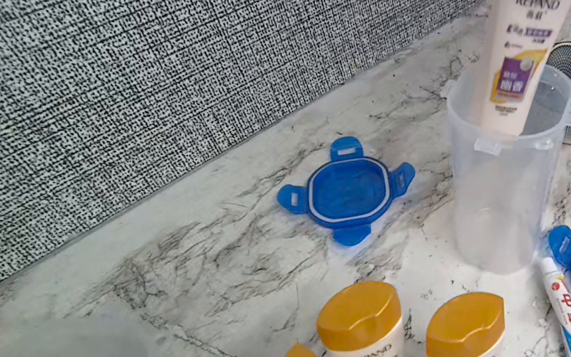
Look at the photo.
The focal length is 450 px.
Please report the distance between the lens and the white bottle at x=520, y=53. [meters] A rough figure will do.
around 0.22 m
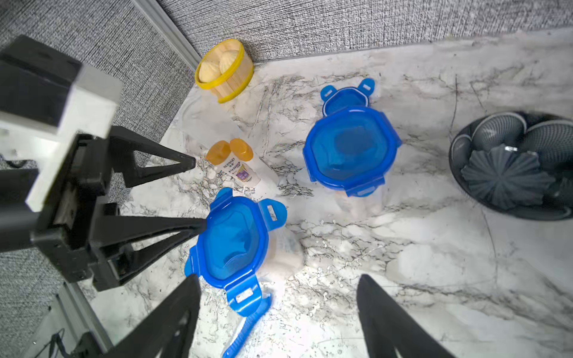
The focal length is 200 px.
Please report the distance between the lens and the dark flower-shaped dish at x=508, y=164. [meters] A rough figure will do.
around 0.24 m
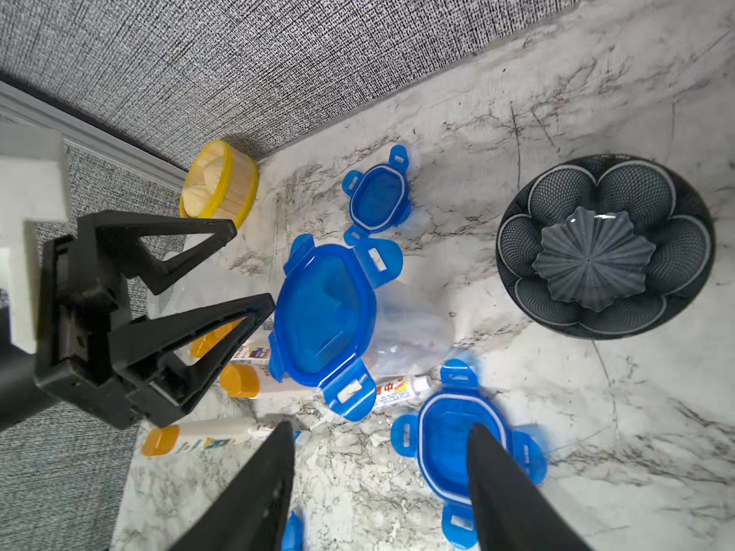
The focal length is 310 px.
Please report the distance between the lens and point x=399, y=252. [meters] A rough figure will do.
around 0.19 m
